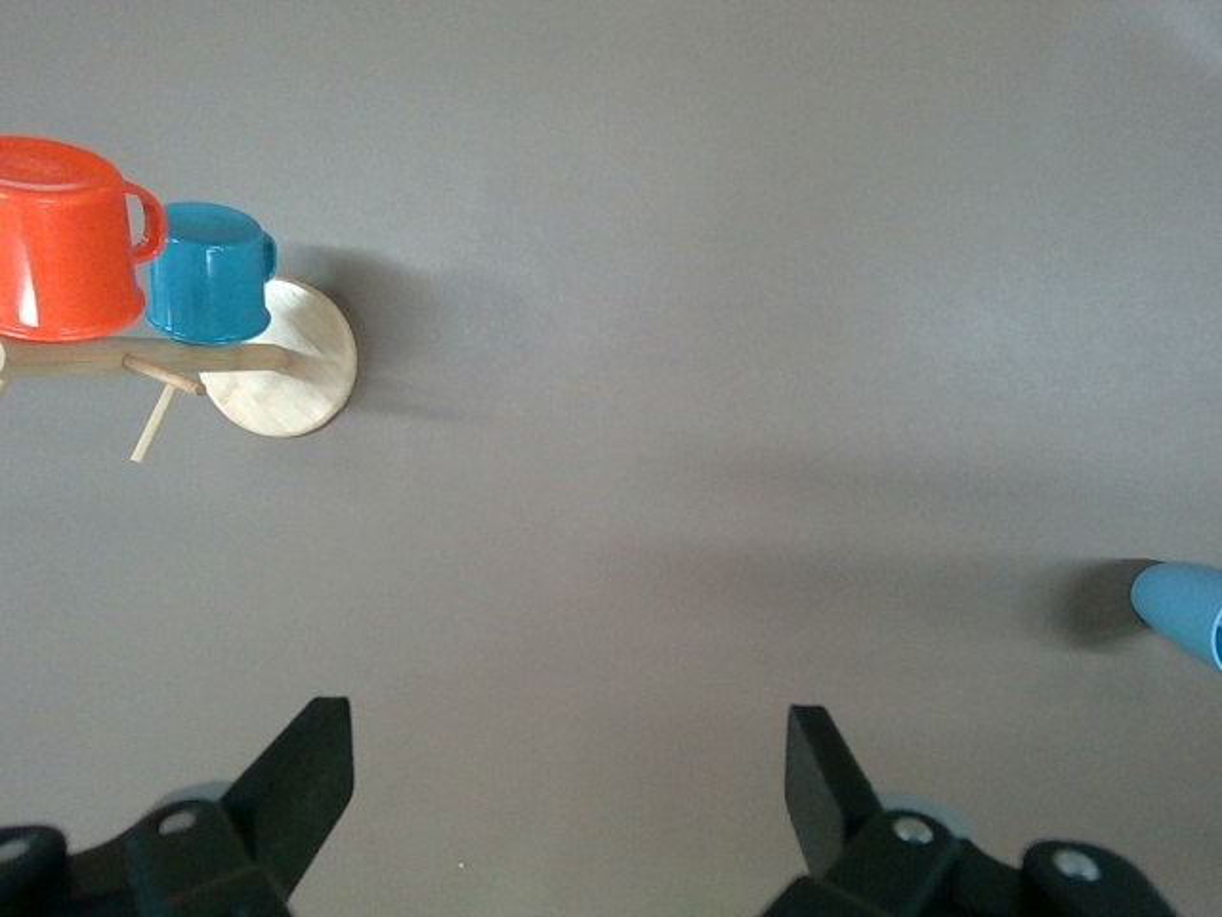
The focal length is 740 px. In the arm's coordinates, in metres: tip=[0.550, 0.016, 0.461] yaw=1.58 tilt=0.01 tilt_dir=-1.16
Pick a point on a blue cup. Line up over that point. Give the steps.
Blue cup: at (210, 276)
Spot straight below the gripper: (612, 489)
Offset right in the picture ≈ -0.245 m
Offset up in the picture ≈ 0.156 m
Picture right, in the arm's axes = (cos(yaw), sin(yaw)) = (cos(1.58), sin(1.58)) = (-0.009, 1.000)
Picture up, in the arm's axes = (-sin(yaw), cos(yaw)) = (-1.000, -0.009)
Move = offset right × picture right + offset up × picture up = -0.245 × (-0.009, 1.000) + 0.156 × (-1.000, -0.009) = (-0.154, -0.246) m
Goal = tip + move = (0.550, 0.016) + (-0.154, -0.246) = (0.396, -0.230) m
Length of the move = √((-0.154)² + (-0.246)²) = 0.290 m
Lined up to begin with (within 0.02 m)? 0.290 ≥ 0.02, so no
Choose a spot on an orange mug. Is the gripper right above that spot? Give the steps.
Orange mug: at (69, 258)
Spot straight below the gripper: (612, 489)
Offset right in the picture ≈ -0.238 m
Offset up in the picture ≈ 0.143 m
Picture right, in the arm's axes = (cos(yaw), sin(yaw)) = (cos(1.58), sin(1.58)) = (-0.009, 1.000)
Picture up, in the arm's axes = (-sin(yaw), cos(yaw)) = (-1.000, -0.009)
Move = offset right × picture right + offset up × picture up = -0.238 × (-0.009, 1.000) + 0.143 × (-1.000, -0.009) = (-0.141, -0.239) m
Goal = tip + move = (0.550, 0.016) + (-0.141, -0.239) = (0.409, -0.223) m
Length of the move = √((-0.141)² + (-0.239)²) = 0.277 m
Lined up (within 0.02 m)? 0.277 ≥ 0.02, so no
